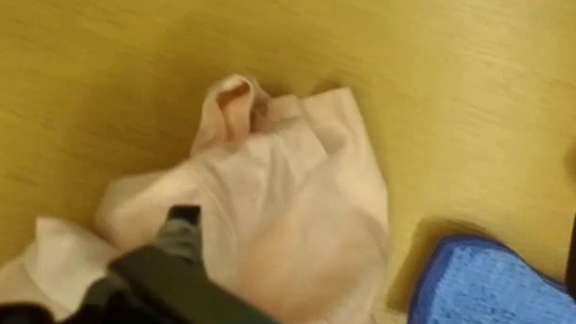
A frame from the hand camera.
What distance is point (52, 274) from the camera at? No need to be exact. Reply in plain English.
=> Its depth is about 300 mm.
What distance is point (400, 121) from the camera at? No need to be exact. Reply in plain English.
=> Its depth is about 383 mm.
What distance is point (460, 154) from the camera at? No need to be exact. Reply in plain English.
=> Its depth is about 392 mm.
